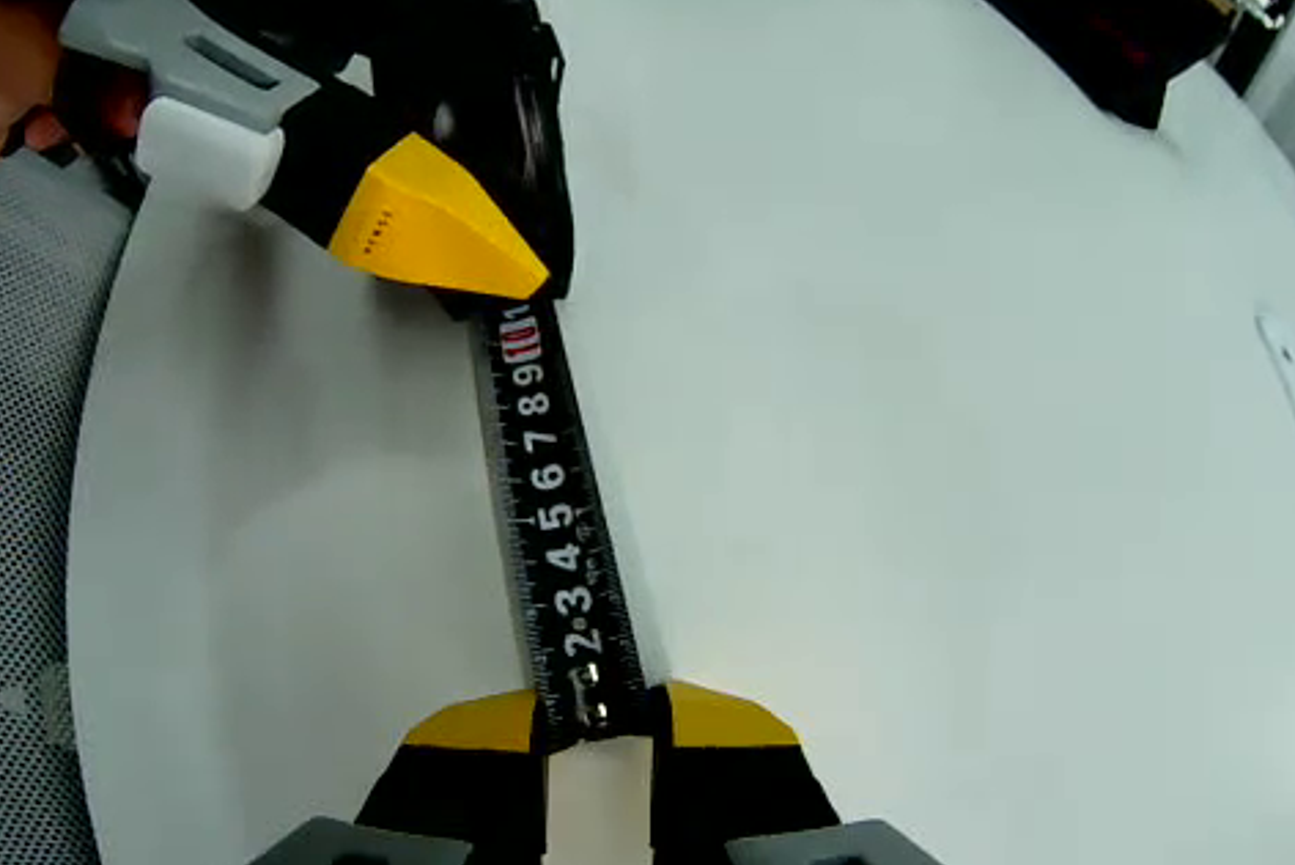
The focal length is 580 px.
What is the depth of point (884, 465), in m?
0.147
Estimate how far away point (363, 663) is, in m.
0.133
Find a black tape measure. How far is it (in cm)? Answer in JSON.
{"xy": [555, 539], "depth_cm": 12.1}
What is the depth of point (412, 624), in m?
0.137
